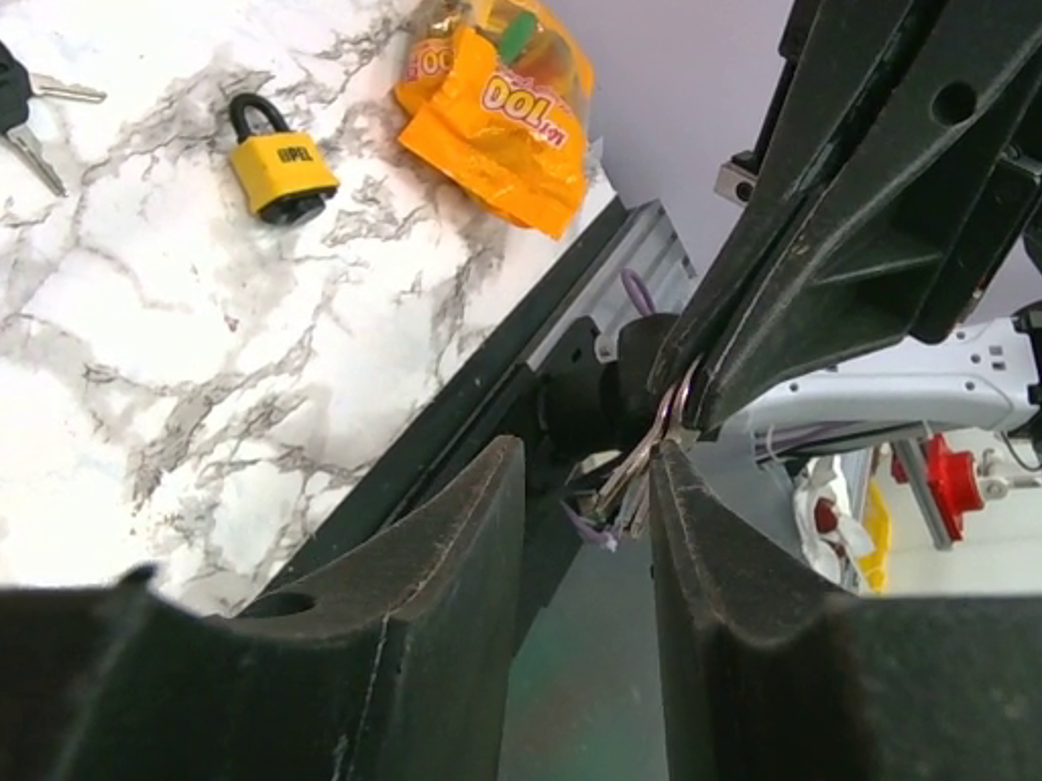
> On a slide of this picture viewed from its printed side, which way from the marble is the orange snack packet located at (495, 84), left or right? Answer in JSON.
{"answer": "right"}
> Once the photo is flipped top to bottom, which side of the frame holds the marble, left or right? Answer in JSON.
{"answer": "left"}
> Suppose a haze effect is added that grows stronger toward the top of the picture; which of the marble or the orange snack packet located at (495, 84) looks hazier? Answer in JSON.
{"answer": "the orange snack packet"}
